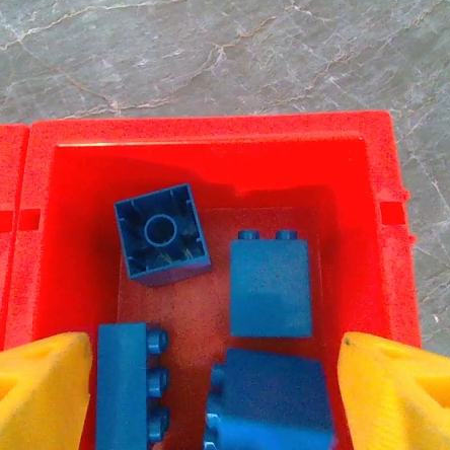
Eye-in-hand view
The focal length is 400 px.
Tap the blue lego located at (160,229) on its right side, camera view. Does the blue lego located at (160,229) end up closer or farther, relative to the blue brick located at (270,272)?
farther

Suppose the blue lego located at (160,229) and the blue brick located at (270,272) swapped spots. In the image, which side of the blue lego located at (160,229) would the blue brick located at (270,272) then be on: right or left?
left

